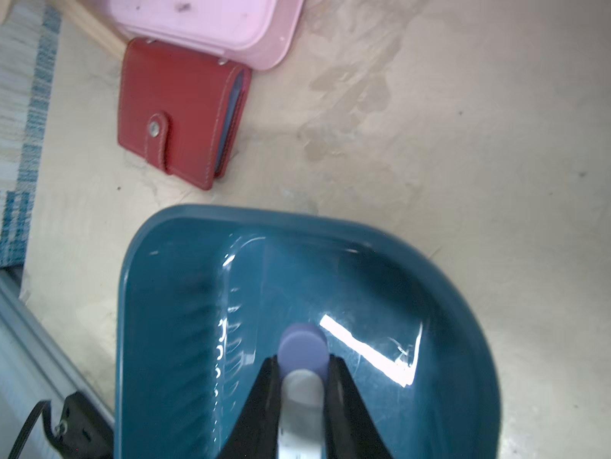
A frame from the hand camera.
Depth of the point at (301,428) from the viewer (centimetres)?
about 7.7 cm
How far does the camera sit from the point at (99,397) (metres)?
about 0.261 m
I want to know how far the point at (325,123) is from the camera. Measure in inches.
about 6.0 in
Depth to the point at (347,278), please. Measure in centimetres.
about 14.8 cm
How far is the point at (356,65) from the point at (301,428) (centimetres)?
about 16.1 cm
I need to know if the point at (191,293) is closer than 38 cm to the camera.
yes
